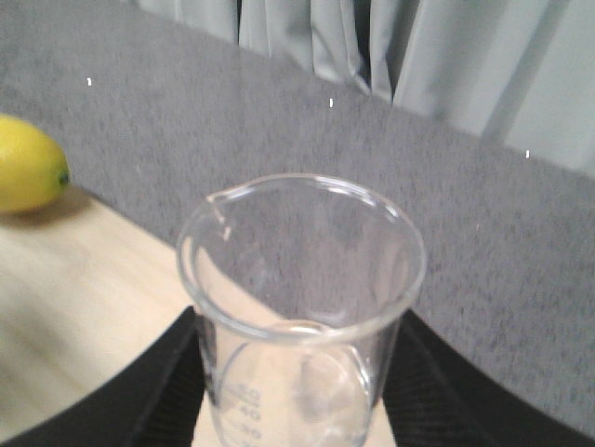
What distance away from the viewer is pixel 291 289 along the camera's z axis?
12.5 cm

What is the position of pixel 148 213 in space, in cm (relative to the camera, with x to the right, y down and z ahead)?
(-12.0, 0.0, 35.9)

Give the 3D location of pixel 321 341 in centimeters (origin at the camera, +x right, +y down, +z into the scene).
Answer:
(0.3, 2.2, 7.7)

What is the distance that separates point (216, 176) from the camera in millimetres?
402

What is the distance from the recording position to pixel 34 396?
0.23 m

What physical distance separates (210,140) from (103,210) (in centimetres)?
14.3

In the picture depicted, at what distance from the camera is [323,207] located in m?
0.11

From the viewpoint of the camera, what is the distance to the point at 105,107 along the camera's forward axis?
0.47 meters

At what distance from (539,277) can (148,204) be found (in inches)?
12.20

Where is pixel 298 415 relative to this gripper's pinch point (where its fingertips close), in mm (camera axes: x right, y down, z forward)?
(-1, 10, -22)

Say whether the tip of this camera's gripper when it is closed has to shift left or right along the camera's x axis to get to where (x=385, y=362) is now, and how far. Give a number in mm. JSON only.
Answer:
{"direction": "right", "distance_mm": 20}

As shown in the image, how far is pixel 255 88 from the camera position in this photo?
527mm

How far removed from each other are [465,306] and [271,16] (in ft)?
1.34

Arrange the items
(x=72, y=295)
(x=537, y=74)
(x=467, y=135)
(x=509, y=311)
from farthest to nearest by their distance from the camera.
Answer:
1. (x=467, y=135)
2. (x=537, y=74)
3. (x=509, y=311)
4. (x=72, y=295)

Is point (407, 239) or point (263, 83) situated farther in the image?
point (263, 83)

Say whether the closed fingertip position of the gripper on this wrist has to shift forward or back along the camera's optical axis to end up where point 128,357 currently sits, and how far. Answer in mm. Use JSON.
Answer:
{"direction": "forward", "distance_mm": 134}

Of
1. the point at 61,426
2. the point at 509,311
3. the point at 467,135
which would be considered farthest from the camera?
the point at 467,135

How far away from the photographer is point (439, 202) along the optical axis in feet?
1.33

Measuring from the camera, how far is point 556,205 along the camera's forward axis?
16.36 inches

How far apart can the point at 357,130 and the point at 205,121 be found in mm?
157

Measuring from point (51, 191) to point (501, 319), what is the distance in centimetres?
31.5

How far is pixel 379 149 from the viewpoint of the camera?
18.05 inches

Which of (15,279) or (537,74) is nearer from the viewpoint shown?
(15,279)

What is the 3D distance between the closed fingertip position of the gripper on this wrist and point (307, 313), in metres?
0.01

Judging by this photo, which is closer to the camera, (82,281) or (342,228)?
(342,228)

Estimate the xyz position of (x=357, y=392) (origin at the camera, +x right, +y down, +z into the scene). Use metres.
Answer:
(0.013, 0.040, 0.101)

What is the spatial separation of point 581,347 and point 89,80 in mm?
519
